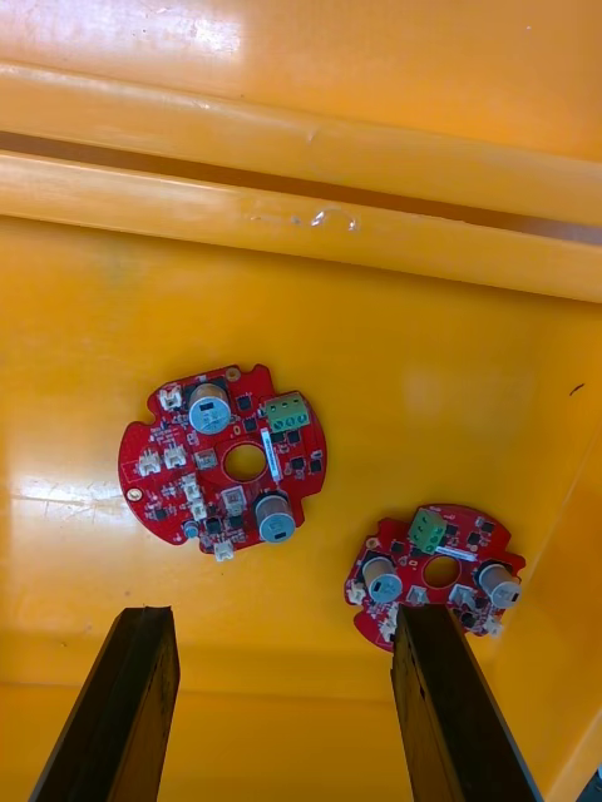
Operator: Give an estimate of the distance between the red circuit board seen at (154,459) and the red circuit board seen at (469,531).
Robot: I'd say 158 mm.
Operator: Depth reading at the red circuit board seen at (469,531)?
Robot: The red circuit board seen at (469,531) sits about 247 mm away.
